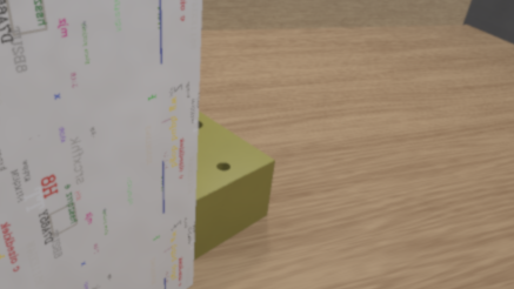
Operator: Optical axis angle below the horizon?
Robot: Around 33 degrees
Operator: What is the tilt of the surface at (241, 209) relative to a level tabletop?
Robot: Around 90 degrees
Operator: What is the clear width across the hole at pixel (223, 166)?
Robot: Around 1.0 cm
